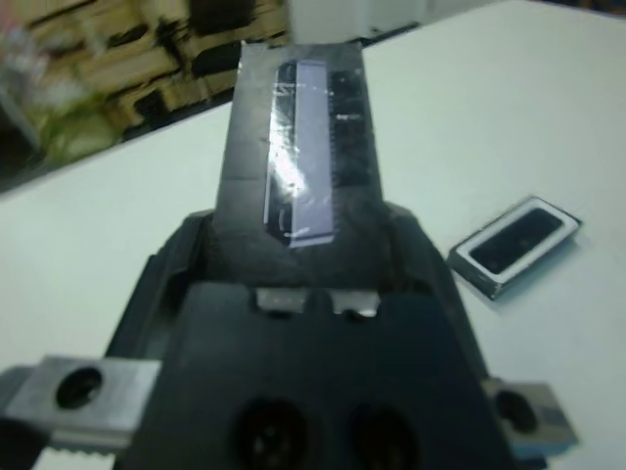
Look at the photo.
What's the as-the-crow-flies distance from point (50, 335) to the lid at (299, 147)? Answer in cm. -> around 37.9 cm
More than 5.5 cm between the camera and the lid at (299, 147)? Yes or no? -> yes
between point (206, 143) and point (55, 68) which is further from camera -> point (55, 68)
